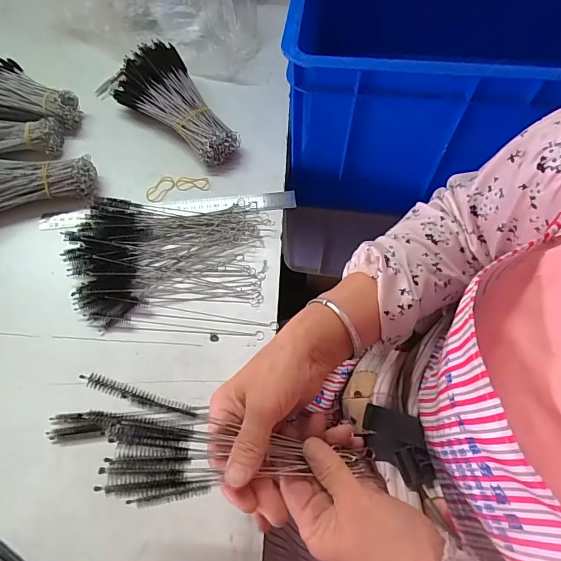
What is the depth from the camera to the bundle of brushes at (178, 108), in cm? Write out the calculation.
Edge pixels: (124, 59), (240, 142)
True size across the line of sight ≈ 20.0 cm
Apparent size = √((240 − 124)² + (142 − 59)²) = 143 px
Focal length ≈ 410 px
Depth = focal length × true size ÷ apparent size = 410 × 20.0 ÷ 143 = 57.3 cm
